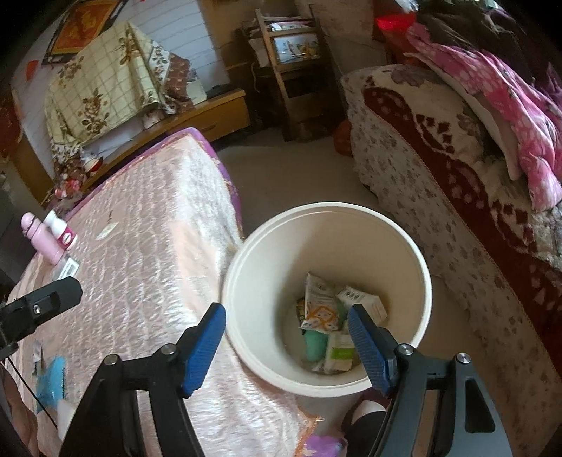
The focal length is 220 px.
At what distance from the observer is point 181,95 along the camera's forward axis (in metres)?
1.009

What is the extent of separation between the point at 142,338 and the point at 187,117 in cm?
134.4

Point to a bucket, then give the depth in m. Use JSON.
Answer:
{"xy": [327, 299], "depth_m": 0.436}

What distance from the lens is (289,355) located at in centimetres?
41.0

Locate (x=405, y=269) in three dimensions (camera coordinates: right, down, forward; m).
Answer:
(0.168, 0.030, 0.267)

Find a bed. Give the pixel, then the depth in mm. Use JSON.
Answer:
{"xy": [147, 246], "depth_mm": 237}

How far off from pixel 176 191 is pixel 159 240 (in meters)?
0.106

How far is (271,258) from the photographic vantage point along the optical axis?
35.2 centimetres

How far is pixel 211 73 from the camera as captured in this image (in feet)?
3.636

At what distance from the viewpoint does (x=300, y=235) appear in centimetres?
35.3

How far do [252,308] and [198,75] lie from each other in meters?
1.631

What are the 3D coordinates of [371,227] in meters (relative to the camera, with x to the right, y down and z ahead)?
(0.130, -0.029, 0.303)

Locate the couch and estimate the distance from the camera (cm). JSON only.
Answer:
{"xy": [439, 183], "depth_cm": 34.8}

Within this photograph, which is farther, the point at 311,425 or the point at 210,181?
the point at 210,181

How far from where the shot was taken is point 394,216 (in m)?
0.674

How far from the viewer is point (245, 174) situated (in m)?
1.130

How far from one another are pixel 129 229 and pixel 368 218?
0.371m

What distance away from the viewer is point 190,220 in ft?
0.915

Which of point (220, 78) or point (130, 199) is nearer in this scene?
point (130, 199)

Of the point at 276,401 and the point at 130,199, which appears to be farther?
the point at 130,199
